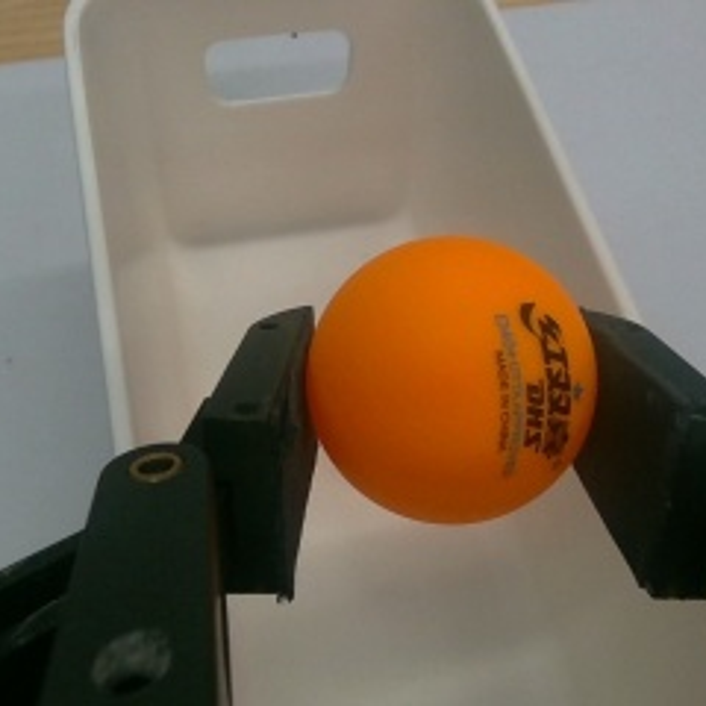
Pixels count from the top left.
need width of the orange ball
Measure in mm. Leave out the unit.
40

